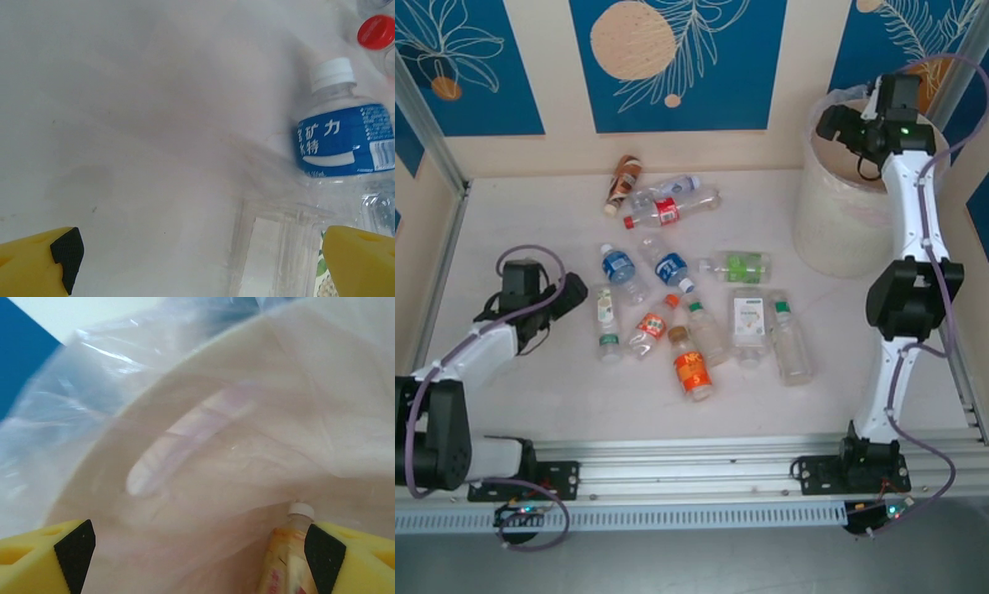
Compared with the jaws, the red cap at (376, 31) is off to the right.
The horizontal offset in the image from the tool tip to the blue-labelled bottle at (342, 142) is ninety-eight millimetres right.
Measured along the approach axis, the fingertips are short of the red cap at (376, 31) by one hundred eighty-one millimetres.
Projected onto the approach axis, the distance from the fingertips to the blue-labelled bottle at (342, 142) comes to eighty-three millimetres.
